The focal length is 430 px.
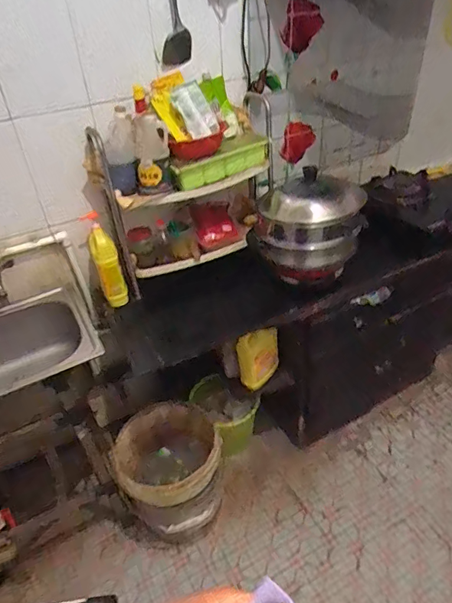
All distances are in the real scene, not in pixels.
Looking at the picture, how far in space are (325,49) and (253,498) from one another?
4.584ft

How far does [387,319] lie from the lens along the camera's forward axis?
1296 millimetres

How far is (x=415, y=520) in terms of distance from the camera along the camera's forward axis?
1.24 meters

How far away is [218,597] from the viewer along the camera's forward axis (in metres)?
0.29

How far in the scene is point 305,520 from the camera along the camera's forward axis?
1.27 meters

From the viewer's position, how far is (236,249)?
1.18 m

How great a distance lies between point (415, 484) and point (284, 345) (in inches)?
25.09

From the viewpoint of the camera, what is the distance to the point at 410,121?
62.21 inches

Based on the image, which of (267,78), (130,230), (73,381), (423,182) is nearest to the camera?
(73,381)

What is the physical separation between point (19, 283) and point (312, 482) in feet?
3.46

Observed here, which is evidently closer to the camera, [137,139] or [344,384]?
[137,139]

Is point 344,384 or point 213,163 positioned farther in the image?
point 344,384

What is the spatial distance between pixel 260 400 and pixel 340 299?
43.3cm

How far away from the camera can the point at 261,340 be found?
3.794 feet

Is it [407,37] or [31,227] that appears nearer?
[31,227]

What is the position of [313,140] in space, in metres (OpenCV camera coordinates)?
(0.282, -0.517, 1.382)

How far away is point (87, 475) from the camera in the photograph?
1490mm

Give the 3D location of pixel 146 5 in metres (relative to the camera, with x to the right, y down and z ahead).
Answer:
(-0.186, -0.686, 0.998)

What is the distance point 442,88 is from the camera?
62.82 inches

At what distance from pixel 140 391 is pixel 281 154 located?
0.91 meters

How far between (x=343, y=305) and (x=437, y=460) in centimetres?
66.7

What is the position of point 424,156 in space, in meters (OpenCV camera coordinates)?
(0.787, -0.575, 1.699)

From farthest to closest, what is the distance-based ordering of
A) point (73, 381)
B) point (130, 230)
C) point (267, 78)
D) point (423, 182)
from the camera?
point (423, 182) → point (267, 78) → point (130, 230) → point (73, 381)
